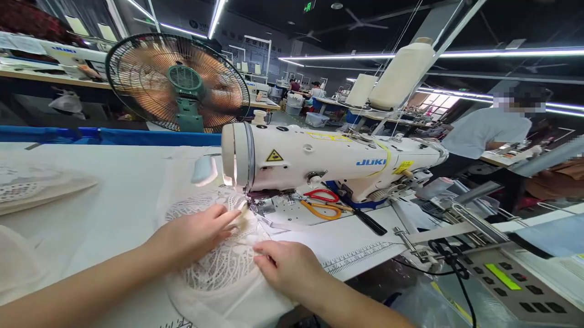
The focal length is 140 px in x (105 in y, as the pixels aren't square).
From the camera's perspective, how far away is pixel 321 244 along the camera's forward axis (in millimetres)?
284

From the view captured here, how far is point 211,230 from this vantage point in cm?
20.2

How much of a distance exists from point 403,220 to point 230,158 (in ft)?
1.552

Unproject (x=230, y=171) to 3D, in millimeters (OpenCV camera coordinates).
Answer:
(-76, 11, 161)

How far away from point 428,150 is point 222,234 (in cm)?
46.9

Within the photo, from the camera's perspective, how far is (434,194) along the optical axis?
19.75 inches

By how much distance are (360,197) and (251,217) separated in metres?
0.263

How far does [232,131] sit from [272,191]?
0.129 metres

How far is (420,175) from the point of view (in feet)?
1.084

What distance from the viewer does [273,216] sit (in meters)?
0.322

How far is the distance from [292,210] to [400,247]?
0.861 ft

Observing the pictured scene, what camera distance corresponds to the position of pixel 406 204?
423 mm

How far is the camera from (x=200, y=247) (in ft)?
0.624

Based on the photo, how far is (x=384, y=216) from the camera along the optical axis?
0.393m

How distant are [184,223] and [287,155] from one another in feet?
0.633

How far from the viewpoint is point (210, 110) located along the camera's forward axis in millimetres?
811

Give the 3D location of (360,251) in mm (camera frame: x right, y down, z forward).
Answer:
(124, 234, 291)

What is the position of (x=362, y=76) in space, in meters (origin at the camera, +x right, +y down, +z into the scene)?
(0.180, -0.329, 0.410)
